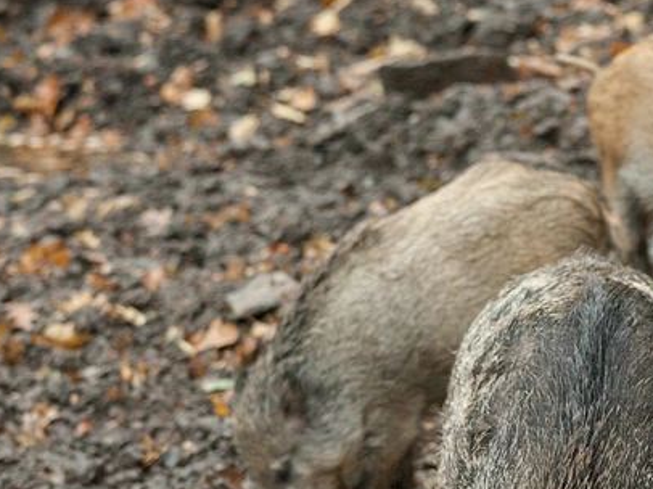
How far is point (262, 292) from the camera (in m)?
17.859
